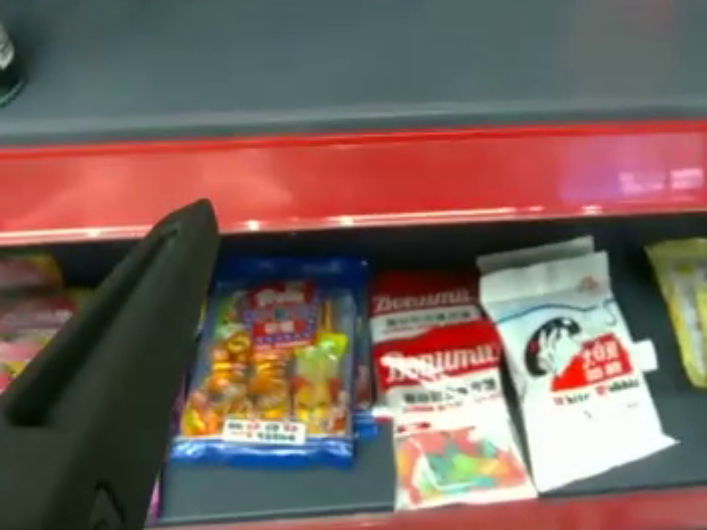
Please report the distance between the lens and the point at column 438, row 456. The point at column 438, row 456 is at a depth of 595 mm.
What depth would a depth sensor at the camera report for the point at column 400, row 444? From the look of it, the point at column 400, row 444 is 604 mm from the camera.
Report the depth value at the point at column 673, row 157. In this image, the depth of the point at column 673, row 157 is roughly 272 mm.
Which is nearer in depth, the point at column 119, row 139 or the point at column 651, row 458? Of the point at column 119, row 139 and the point at column 651, row 458, the shallower in depth is the point at column 119, row 139.
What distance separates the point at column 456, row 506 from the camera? Looking through the camera, the point at column 456, row 506 is about 582 mm away.
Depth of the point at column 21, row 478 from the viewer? From the look of it, the point at column 21, row 478 is 73 mm from the camera.
